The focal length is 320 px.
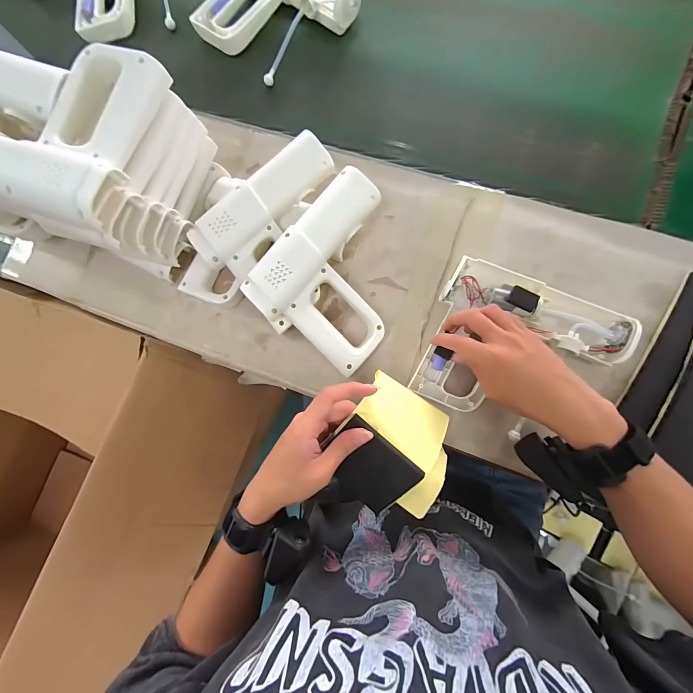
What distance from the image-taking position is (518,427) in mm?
384

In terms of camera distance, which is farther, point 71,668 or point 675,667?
point 71,668

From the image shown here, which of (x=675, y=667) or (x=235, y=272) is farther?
(x=235, y=272)

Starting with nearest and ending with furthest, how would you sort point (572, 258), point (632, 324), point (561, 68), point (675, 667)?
point (675, 667) < point (632, 324) < point (572, 258) < point (561, 68)

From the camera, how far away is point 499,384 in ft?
1.017

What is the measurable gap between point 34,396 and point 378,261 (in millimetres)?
618

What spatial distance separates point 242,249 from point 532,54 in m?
0.509

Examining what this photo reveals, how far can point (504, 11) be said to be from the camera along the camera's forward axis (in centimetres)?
47.3

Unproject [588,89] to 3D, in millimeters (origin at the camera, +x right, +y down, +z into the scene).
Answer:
(342, -363, 448)

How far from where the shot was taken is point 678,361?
365 millimetres

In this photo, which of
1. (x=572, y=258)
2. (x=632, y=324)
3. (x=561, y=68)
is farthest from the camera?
(x=561, y=68)

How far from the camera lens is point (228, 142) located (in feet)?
1.546

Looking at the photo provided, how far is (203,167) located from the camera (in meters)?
0.436

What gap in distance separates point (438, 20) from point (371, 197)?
0.337 meters

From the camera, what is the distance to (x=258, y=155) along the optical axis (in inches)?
19.08

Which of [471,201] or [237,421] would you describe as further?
[237,421]

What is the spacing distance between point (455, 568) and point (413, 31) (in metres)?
0.722

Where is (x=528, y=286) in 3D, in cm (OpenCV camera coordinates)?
(22.3, -7.4, 38.9)

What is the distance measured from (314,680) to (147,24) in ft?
2.888

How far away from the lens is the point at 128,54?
31.1cm

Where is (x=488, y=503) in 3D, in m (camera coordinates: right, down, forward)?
(0.212, 0.235, 0.473)

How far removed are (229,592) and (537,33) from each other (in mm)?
828

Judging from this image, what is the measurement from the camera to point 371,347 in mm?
403
